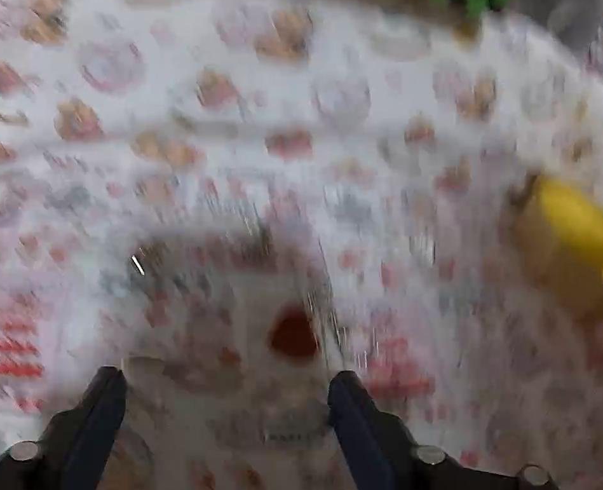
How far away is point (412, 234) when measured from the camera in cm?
24.3

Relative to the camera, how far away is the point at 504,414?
16.4 cm

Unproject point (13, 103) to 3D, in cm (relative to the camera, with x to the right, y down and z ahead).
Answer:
(-16.8, -9.2, 17.7)

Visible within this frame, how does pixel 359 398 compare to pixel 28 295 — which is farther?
pixel 28 295

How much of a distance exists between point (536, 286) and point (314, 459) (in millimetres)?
203

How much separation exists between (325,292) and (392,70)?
134mm

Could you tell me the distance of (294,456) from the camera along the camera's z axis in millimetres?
131

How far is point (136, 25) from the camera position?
6.56 inches

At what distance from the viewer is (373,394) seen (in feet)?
0.52

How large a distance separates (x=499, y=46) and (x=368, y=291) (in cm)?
17.8

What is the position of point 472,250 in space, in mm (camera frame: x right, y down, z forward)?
(117, 2, 248)

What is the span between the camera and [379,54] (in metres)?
0.20

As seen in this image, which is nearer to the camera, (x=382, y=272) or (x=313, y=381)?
(x=313, y=381)

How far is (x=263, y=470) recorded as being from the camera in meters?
0.12

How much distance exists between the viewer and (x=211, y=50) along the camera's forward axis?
186 millimetres

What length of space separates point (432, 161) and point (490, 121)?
0.05m

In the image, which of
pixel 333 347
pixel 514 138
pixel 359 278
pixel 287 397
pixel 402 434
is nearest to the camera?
pixel 402 434

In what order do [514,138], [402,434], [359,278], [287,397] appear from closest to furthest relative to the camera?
1. [402,434]
2. [287,397]
3. [359,278]
4. [514,138]

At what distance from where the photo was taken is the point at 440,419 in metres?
0.16

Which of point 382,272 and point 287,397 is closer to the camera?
point 287,397

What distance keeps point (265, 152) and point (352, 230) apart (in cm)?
7.5

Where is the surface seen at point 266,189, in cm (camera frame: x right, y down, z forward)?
(-2.1, -3.5, 24.1)

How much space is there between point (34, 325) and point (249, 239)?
0.382ft
